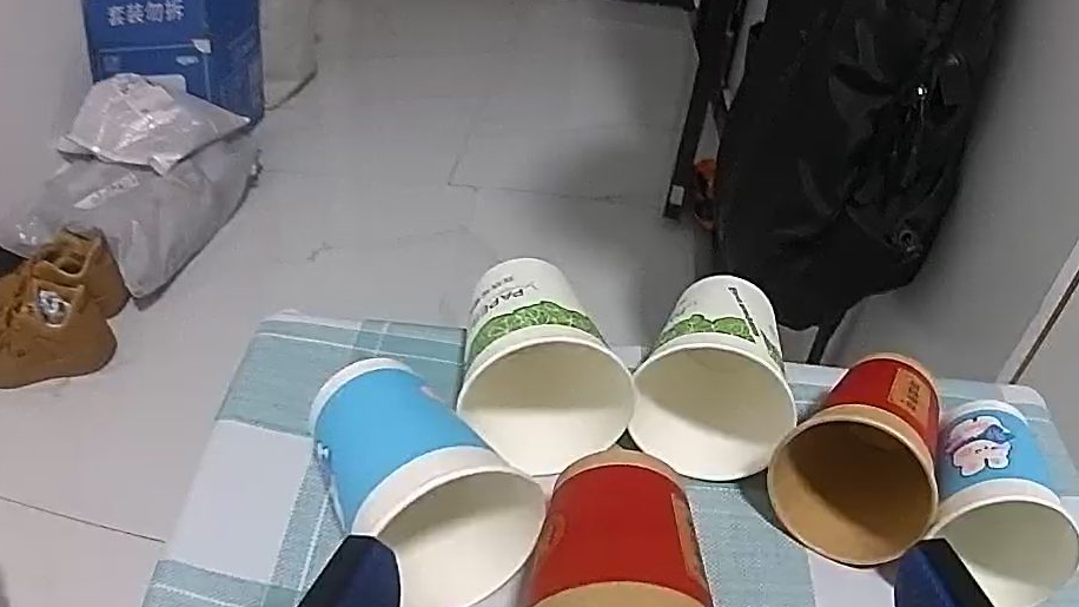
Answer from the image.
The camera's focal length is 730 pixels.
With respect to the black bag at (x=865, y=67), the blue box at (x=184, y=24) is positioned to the left in the frame.
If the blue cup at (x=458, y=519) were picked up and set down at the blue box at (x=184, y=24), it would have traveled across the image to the left.
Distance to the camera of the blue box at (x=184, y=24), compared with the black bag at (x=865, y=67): farther.
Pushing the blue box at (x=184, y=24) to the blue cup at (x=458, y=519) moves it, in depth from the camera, closer
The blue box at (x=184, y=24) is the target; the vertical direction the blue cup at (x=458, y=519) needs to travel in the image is up.
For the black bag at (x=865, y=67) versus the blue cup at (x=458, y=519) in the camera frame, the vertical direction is up.
